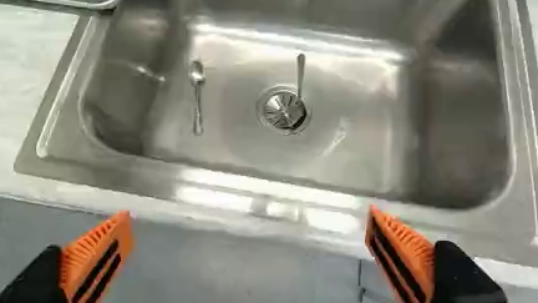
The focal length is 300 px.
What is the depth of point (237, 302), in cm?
107.0
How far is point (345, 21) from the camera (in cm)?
58.3
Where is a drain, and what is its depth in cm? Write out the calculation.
Pixel: (283, 112)
Opposite edges: (265, 93), (302, 130)
Size in pixels = √((302 − 265)² + (130 − 93)²) = 52 px
True size ≈ 10.6 cm
Distance from the camera = focal length × true size / size in pixels = 300 × 10.6 / 52 = 61.2 cm
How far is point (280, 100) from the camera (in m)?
0.600
